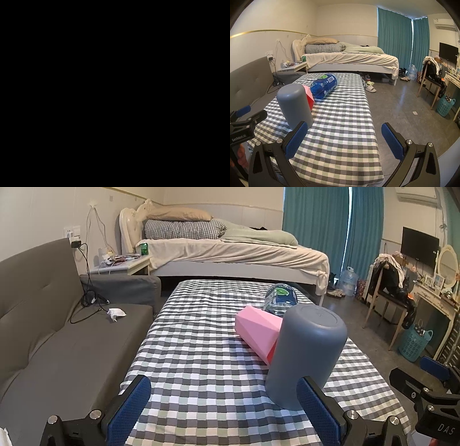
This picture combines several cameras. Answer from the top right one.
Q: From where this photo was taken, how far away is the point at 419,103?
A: 111.5 centimeters.
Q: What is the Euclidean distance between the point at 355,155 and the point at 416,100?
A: 161.7 centimeters.
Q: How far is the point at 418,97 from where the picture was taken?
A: 128.2 centimeters.
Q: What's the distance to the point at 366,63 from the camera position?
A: 152.4 centimeters.
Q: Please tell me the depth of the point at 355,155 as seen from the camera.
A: 14.1 centimeters.
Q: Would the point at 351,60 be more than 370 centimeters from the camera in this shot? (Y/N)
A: N.
